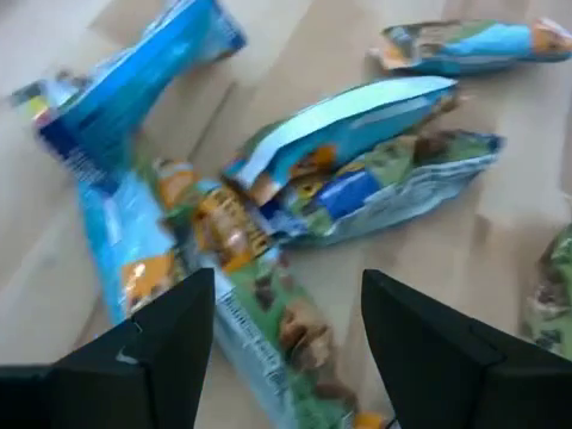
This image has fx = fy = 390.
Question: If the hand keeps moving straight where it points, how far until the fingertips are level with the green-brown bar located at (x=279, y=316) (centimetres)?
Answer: Around 2.4 cm forward.

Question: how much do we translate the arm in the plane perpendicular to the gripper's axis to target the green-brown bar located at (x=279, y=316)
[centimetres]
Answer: I'd say 0.1 cm left and 2.7 cm down.

